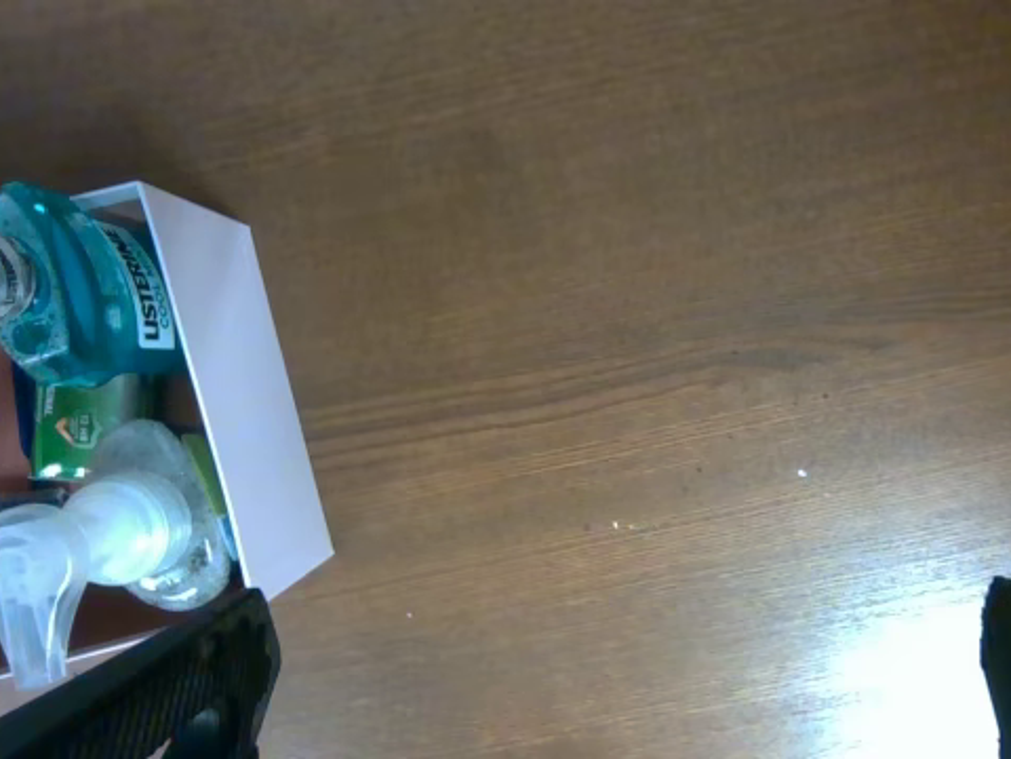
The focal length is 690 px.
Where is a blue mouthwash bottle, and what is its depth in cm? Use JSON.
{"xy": [49, 277], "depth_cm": 24.5}
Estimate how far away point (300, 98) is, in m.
0.380
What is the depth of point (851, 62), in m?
0.384
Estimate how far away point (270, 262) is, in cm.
38.0
